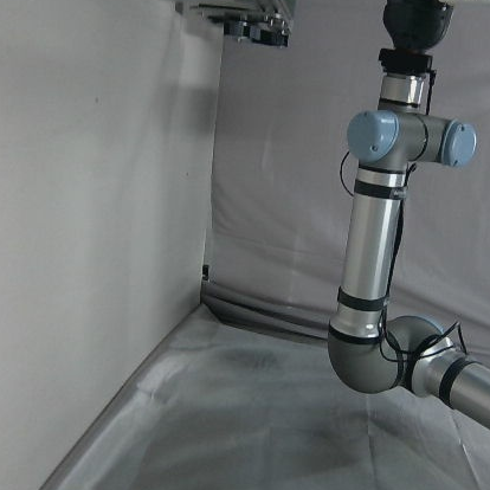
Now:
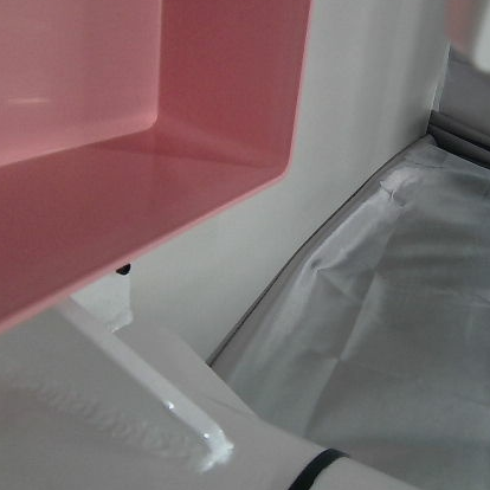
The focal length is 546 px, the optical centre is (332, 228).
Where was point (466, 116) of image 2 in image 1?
[236, 283]
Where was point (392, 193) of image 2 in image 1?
[152, 392]
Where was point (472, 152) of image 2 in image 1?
[245, 316]
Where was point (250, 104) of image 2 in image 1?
out of view
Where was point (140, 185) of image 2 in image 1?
out of view
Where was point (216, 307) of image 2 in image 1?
out of view
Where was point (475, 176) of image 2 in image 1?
[245, 347]
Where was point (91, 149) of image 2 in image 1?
out of view
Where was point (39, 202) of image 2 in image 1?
out of view
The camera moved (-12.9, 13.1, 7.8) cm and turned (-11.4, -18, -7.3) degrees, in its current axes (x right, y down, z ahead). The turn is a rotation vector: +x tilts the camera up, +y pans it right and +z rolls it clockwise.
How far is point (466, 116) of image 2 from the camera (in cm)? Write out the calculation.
Same point in image 1: (236, 283)
Lens distortion: small
Corrected for the turn = (236, 283) rotated by (11.4, 18, 7.3) degrees = (410, 172)
Shift in x = 410 - 466 = -56 px
Pixels from centre = 410 - 332 = 78 px
Depth = (focal length * move right - pixels from centre * move ahead) / shift = (546 * (-12.9) - 78 * 7.8) / (-56) = (-7043.4 - 608.4) / (-56) = -7651.8 / (-56) = 136.6 cm
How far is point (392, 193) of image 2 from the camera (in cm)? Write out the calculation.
Same point in image 1: (152, 392)
Lens distortion: small
Corrected for the turn = (152, 392) rotated by (11.4, 18, 7.3) degrees = (322, 261)
Shift in x = 322 - 392 = -70 px
Pixels from centre = 322 - 332 = -10 px
Depth = (focal length * move right - pixels from centre * move ahead) / shift = (546 * (-12.9) - (-10) * 7.8) / (-70) = (-7043.4 - (-78)) / (-70) = -6965.4 / (-70) = 99.5 cm
